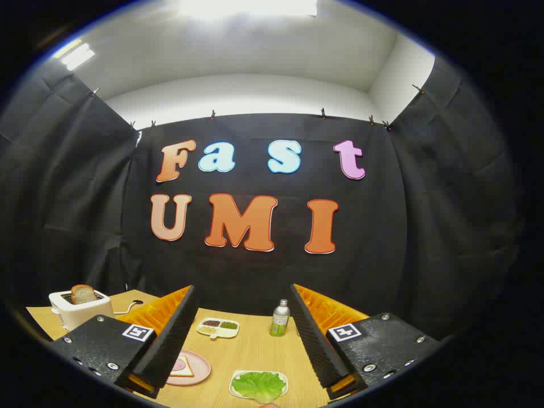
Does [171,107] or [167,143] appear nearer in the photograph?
[167,143]

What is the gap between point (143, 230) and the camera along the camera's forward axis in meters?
1.018

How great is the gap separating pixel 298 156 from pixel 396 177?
2.163 ft

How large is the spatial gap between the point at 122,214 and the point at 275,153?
1185 mm

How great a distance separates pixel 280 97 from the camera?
1483 mm

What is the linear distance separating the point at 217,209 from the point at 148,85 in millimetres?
2477

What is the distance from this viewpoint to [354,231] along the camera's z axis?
91.6 cm

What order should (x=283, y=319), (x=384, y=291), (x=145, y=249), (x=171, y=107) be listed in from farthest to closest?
1. (x=171, y=107)
2. (x=145, y=249)
3. (x=384, y=291)
4. (x=283, y=319)

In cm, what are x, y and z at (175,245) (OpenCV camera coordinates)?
(-56.1, 27.8, 96.6)

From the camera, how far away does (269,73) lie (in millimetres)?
1606

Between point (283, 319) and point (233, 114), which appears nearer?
point (283, 319)

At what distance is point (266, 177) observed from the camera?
101.8 centimetres

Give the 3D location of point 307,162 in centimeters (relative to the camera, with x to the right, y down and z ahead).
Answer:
(21.1, -27.3, 103.5)

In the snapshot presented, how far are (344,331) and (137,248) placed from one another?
1.363 metres

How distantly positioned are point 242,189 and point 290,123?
2.013 ft

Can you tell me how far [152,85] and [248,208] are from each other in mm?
2494

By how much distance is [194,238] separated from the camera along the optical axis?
37.79 inches

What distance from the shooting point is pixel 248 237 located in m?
0.933

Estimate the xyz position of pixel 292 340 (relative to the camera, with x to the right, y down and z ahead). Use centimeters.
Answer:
(9.8, 56.2, 49.3)

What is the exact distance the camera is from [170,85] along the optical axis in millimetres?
1583

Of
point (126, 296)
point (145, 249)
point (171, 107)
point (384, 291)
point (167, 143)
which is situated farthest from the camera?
point (171, 107)

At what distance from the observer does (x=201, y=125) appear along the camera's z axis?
1.182m

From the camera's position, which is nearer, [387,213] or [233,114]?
[387,213]
